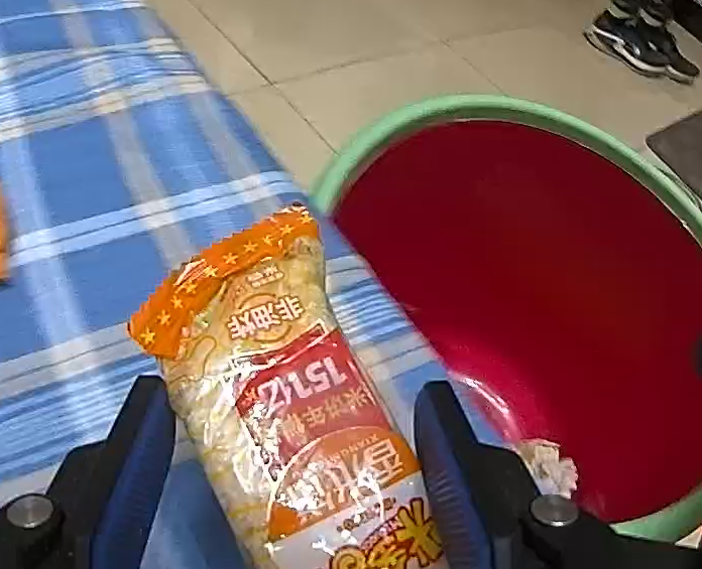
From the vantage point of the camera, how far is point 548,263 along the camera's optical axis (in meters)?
0.405

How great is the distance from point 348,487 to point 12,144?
0.660 feet

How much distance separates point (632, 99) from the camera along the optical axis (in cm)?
150.8

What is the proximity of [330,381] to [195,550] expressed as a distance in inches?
3.05

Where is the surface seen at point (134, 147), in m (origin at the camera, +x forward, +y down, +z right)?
(0.237, -0.055, -0.088)

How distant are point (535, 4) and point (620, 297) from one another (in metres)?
1.651

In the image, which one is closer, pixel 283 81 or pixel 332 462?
pixel 332 462

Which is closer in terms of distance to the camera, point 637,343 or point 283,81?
point 637,343

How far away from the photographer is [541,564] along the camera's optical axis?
7.5 centimetres

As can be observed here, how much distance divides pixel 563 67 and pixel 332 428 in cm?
161.4

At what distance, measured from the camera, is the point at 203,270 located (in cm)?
13.0

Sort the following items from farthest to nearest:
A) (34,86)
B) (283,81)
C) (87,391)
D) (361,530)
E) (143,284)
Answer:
(283,81)
(34,86)
(143,284)
(87,391)
(361,530)

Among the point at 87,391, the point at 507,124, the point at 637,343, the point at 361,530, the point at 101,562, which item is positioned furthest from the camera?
the point at 637,343

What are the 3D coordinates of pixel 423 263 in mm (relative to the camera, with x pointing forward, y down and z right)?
(410, -14, 48)

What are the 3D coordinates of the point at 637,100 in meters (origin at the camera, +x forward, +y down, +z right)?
(1.516, -0.486, 0.795)

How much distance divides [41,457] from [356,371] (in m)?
0.102

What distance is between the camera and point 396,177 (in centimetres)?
32.8

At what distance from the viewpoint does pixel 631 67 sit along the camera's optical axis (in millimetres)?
1634

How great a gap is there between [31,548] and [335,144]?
1.085m

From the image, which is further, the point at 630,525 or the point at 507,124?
the point at 507,124

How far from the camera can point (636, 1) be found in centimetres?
187.1

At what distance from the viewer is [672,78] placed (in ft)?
5.509

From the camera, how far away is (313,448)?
0.111m
